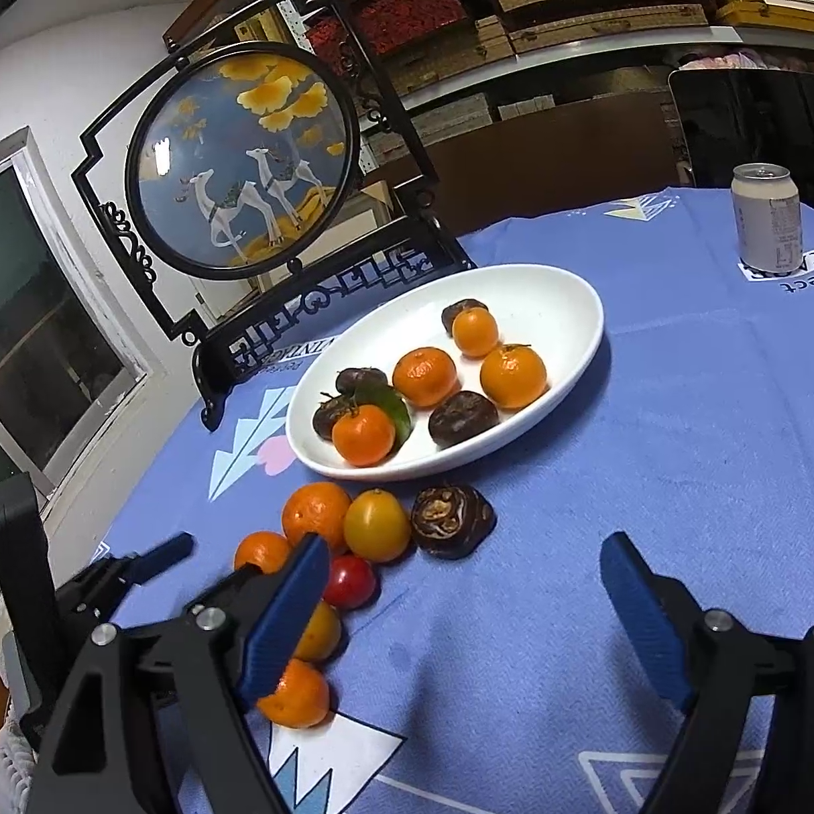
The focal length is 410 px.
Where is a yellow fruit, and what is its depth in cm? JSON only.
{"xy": [377, 524], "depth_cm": 20.2}
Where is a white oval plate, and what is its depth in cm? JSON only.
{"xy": [570, 302], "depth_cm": 30.3}
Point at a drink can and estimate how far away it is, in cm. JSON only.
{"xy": [768, 218], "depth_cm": 23.2}
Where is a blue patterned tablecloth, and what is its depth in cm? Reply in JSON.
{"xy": [731, 436], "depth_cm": 18.7}
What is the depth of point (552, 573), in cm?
17.9
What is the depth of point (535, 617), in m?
0.167
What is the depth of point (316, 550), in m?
0.102
